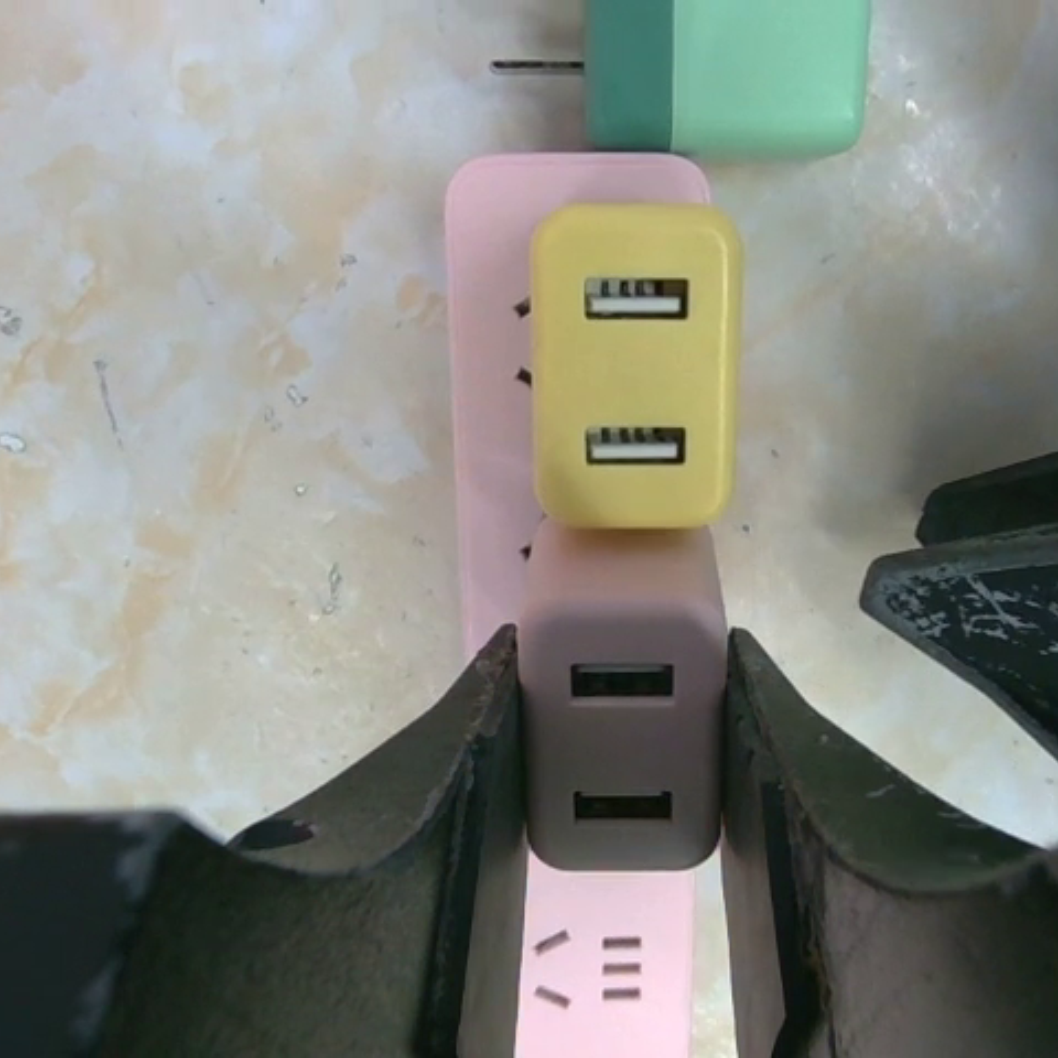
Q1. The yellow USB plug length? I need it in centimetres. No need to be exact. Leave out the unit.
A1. 4

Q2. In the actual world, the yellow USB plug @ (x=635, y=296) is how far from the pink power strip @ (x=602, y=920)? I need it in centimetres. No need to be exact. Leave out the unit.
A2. 13

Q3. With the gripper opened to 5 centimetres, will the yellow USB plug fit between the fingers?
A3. Yes.

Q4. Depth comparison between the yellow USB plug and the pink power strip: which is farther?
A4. pink power strip

